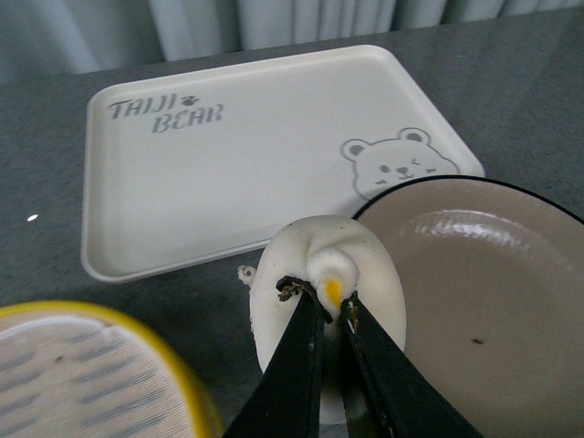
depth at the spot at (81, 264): 12 in
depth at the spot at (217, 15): 19 in
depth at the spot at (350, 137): 16 in
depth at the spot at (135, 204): 13 in
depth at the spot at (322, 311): 3 in
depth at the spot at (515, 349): 10 in
